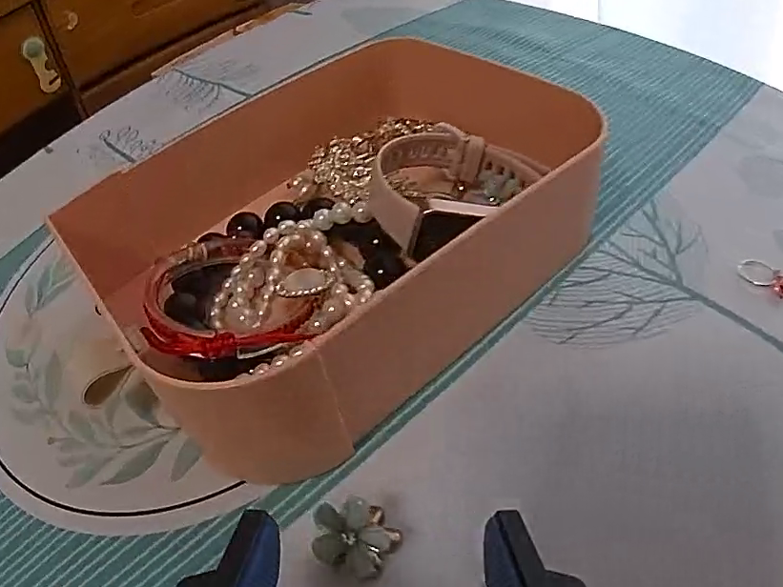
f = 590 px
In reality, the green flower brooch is 0.022 meters wide.
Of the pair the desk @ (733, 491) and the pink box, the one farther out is the pink box.
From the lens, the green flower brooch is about 0.148 meters away.
